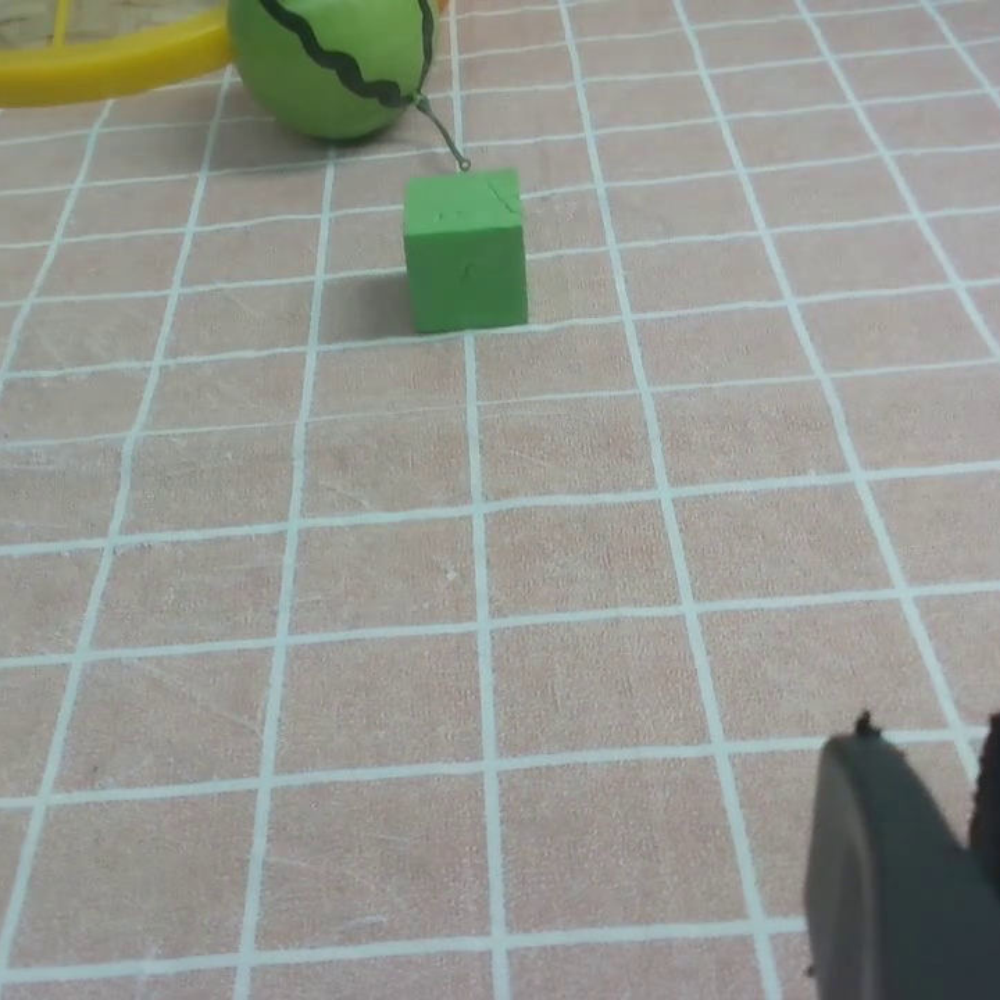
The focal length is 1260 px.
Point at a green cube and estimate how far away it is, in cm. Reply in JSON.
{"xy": [467, 252], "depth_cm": 36.5}
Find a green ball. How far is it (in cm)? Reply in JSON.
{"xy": [334, 63], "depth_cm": 43.9}
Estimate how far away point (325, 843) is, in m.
0.257
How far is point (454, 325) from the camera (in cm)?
38.3
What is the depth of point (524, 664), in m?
0.285
